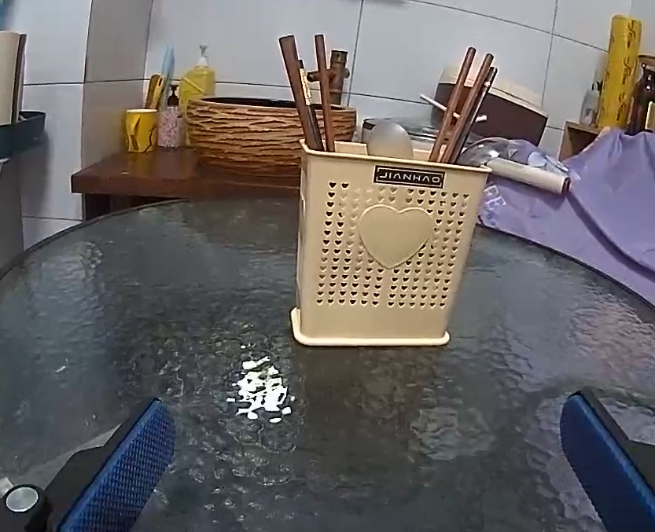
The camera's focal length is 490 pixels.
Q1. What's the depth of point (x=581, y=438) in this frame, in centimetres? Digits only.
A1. 9

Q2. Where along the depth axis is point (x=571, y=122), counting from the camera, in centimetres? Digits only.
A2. 131

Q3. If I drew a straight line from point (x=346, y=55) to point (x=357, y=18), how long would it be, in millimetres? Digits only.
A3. 139

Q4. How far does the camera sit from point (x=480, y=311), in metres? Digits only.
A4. 0.48

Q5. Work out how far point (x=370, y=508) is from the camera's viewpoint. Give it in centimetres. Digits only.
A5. 24

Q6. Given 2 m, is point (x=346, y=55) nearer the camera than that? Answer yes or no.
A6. yes

